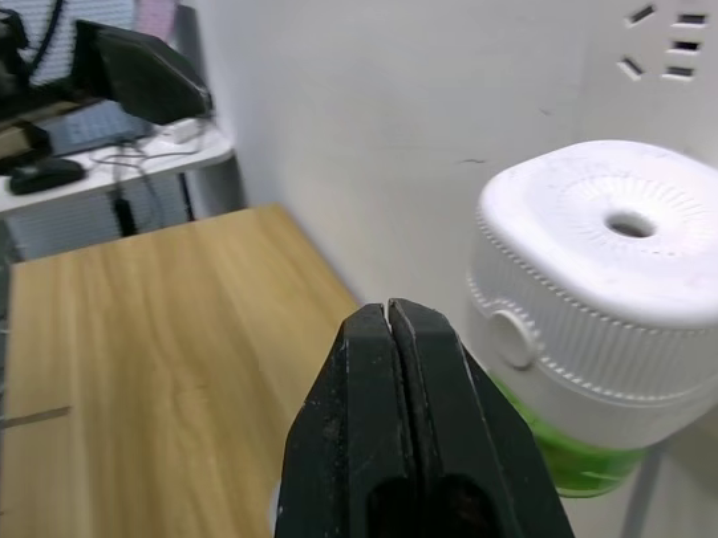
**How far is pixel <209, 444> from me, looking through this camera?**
0.362 m.

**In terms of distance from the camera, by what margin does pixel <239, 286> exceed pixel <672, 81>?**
0.366 m.

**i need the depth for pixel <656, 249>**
0.101 m.

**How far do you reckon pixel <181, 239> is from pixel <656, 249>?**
0.553 m.

